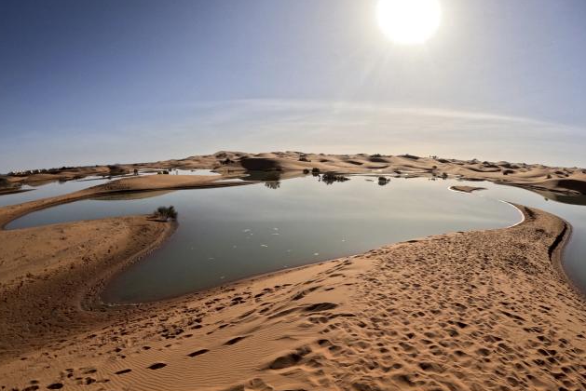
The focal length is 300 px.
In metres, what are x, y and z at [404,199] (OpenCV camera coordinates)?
(11.23, 0.46, 29.75)

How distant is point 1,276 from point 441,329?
15.3 meters

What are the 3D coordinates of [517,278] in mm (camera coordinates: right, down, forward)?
(8025, 2992, 10574)

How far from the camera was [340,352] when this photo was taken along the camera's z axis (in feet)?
18.9

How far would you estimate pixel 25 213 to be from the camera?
23.7 metres

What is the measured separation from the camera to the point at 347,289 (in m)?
8.77

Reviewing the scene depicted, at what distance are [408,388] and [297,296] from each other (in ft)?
13.6

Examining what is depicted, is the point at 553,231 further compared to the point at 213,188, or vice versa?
the point at 213,188

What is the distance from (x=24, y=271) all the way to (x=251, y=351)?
1135 centimetres

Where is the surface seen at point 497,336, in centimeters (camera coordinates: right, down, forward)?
(457, 317, 664)

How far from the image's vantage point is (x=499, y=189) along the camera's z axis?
4297 centimetres

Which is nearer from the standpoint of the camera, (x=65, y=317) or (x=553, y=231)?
(x=65, y=317)

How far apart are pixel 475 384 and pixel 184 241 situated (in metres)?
14.3

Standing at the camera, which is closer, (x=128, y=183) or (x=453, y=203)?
(x=453, y=203)

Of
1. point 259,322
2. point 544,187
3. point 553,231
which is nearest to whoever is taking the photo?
point 259,322

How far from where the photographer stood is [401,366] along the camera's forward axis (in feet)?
18.0

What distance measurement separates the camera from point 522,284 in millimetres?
10115

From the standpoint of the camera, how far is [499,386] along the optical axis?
16.7 feet

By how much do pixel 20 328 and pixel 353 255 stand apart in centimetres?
1165

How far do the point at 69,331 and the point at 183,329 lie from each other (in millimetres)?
3541

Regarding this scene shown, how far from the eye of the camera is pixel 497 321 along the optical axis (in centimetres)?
732

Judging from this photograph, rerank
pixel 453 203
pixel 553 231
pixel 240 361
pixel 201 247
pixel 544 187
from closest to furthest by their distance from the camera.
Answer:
pixel 240 361 < pixel 201 247 < pixel 553 231 < pixel 453 203 < pixel 544 187

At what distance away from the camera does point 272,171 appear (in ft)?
206
